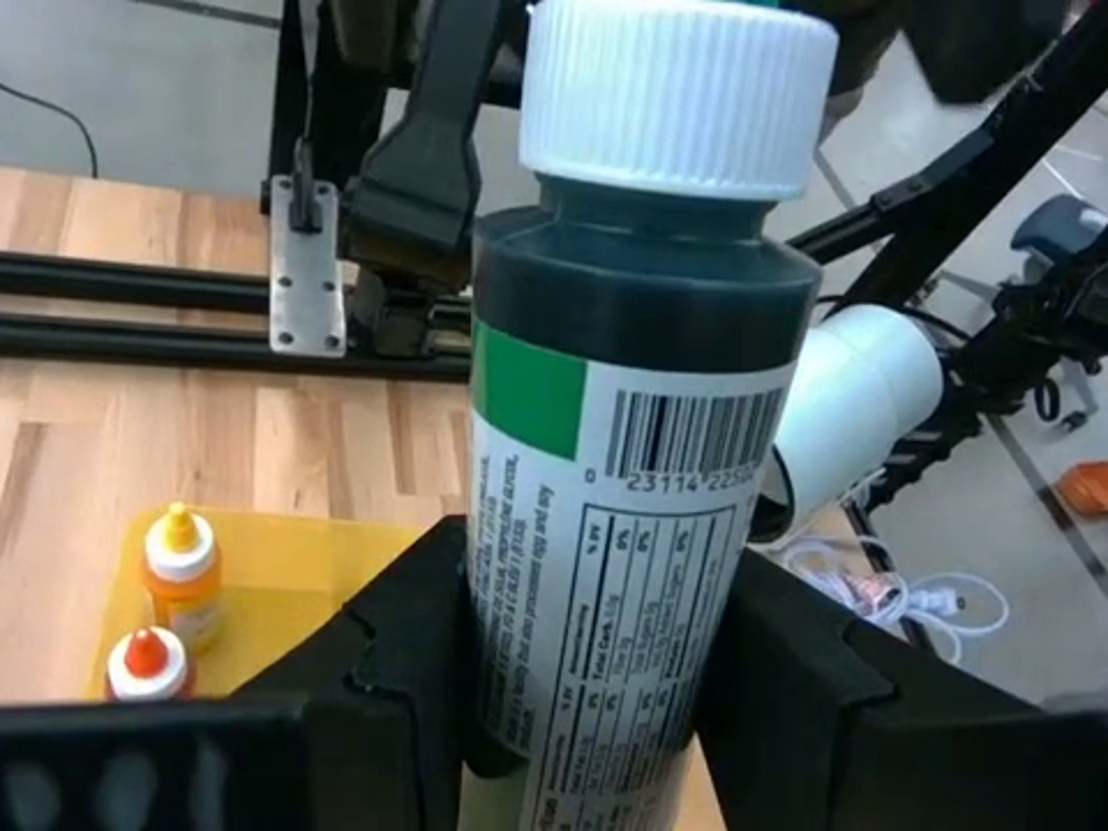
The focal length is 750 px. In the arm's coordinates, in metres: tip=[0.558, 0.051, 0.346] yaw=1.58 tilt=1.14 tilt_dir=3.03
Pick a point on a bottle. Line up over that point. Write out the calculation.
Bottle: at (638, 296)
Spot straight below the gripper: (583, 552)
Error right in the image ≈ -0.014 m, ignoring height (the point only appears right of the landing spot because of the viewpoint)
Error up in the image ≈ -0.015 m, ignoring height (the point only appears above the landing spot because of the viewpoint)
Image right, in the arm's axes = (cos(yaw), sin(yaw)) = (cos(1.58), sin(1.58)) = (-0.009, 1.000)
Image up, in the arm's axes = (-sin(yaw), cos(yaw)) = (-1.000, -0.009)
Move = error right × image right + error up × image up = -0.014 × (-0.009, 1.000) + (-0.015) × (-1.000, -0.009) = (0.015, -0.014) m
New position = tip + move = (0.558, 0.051) + (0.015, -0.014) = (0.573, 0.037) m
Length of the move = √(0.015² + (-0.014)²) = 0.021 m
Lined up to begin with (within 0.02 m)? 0.021 ≥ 0.02, so no
